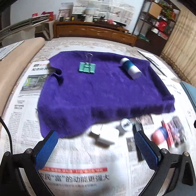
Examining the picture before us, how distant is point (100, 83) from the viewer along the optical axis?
0.232 meters

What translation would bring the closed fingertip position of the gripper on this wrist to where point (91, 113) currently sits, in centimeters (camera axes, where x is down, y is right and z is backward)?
(-2.0, -0.8, -1.9)

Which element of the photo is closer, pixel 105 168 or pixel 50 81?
pixel 105 168

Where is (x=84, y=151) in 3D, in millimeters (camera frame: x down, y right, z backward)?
(87, -23, -135)

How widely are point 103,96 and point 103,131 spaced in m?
0.091

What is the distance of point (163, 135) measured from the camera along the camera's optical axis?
6.17 inches

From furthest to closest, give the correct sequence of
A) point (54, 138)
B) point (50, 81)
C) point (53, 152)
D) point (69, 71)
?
point (69, 71) > point (50, 81) > point (53, 152) > point (54, 138)

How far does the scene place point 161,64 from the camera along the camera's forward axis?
0.491 m

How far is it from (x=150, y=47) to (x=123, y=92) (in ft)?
8.691

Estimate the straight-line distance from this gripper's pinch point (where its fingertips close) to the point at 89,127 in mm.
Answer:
38

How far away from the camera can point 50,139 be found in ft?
0.280

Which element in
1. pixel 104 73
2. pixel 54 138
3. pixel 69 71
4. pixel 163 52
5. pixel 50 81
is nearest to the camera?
pixel 54 138

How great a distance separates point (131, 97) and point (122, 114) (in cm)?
7.6

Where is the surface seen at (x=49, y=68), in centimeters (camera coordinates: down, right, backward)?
(-9.5, -14.8, -24.7)

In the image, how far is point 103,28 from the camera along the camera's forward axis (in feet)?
5.075

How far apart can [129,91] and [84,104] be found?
127mm

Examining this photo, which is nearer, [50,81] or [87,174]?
[87,174]

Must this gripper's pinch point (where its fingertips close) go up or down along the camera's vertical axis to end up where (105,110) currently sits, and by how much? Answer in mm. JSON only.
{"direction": "up", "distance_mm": 24}

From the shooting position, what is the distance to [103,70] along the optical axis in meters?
0.269

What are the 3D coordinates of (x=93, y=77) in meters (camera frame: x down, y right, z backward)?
(-0.056, -0.013, -0.243)

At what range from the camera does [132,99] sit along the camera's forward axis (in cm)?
22.1

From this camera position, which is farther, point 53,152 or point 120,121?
point 120,121

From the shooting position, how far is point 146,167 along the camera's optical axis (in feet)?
0.418

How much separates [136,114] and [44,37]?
2.141 metres

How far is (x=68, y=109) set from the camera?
0.136 meters

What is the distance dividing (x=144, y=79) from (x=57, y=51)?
13.62 inches

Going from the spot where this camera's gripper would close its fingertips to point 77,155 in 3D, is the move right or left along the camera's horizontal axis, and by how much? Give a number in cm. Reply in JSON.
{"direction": "left", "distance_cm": 3.1}
